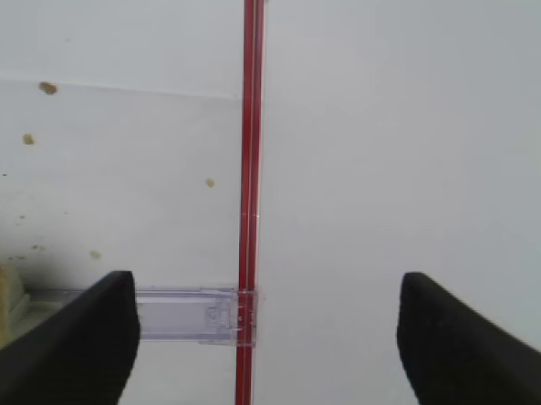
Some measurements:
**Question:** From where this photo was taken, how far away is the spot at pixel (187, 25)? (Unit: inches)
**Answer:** 9.4 inches

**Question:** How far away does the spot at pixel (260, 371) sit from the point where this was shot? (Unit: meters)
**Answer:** 0.308 meters

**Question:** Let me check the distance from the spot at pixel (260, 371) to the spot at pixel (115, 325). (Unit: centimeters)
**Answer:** 22.3 centimeters

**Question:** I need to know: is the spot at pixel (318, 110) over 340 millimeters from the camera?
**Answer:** no

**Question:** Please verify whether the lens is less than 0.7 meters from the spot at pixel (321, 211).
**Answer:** yes

